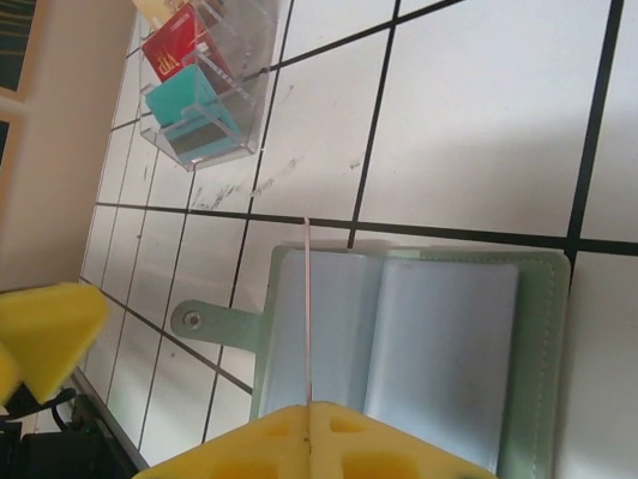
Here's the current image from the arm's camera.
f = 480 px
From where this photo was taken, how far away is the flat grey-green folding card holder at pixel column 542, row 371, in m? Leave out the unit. 0.146
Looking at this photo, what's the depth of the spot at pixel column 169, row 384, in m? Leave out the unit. 0.347
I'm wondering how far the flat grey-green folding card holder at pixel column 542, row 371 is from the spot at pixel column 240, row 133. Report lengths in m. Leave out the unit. 0.229
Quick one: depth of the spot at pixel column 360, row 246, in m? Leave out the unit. 0.222
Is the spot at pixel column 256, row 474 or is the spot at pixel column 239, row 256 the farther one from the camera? spot at pixel column 239, row 256
